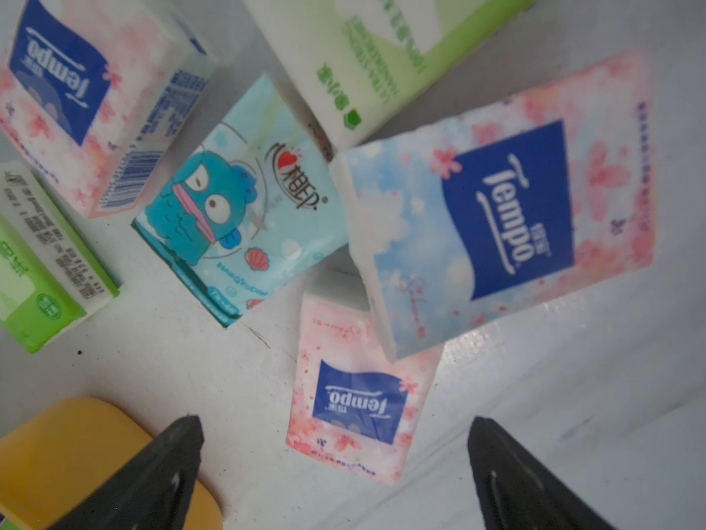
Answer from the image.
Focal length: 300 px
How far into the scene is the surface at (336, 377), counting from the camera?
About 4.3in.
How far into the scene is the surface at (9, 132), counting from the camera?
About 3.9in.
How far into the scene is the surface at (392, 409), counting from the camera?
About 4.4in.
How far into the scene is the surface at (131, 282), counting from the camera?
About 5.9in.
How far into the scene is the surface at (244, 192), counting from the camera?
About 3.7in.
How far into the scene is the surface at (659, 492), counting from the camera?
About 5.4in.
